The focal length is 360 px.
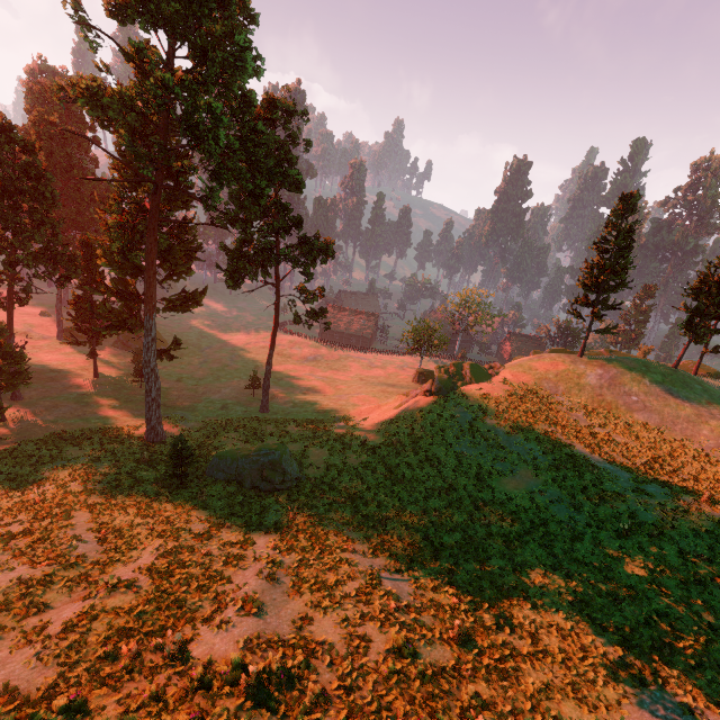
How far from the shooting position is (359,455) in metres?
28.5

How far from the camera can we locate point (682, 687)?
1130cm

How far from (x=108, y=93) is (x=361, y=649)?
109 ft

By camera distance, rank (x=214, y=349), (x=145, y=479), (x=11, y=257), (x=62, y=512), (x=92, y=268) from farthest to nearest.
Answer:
(x=214, y=349), (x=92, y=268), (x=11, y=257), (x=145, y=479), (x=62, y=512)

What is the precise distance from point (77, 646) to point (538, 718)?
12976 millimetres

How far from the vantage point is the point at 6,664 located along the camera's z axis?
950cm

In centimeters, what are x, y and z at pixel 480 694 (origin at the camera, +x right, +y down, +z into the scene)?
(352, 975, 1048)

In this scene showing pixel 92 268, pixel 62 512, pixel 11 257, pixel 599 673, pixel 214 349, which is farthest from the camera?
pixel 214 349

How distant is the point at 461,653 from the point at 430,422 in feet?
63.1

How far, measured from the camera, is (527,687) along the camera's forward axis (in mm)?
10883

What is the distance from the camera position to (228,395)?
4516 centimetres

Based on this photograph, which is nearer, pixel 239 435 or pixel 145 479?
pixel 145 479

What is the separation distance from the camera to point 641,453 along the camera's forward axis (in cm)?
2742

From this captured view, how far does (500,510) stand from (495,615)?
7682mm

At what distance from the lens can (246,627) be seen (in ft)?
37.0

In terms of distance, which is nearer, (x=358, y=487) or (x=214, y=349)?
(x=358, y=487)

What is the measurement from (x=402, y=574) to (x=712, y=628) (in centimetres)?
1162

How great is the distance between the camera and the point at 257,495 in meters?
23.5

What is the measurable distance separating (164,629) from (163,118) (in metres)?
29.9

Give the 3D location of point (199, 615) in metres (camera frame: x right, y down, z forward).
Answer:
(-5.38, 8.59, 12.09)

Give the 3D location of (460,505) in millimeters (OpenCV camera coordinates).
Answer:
(6175, 8935, 22078)

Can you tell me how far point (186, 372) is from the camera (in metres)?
51.6

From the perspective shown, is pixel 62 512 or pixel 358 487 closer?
pixel 62 512
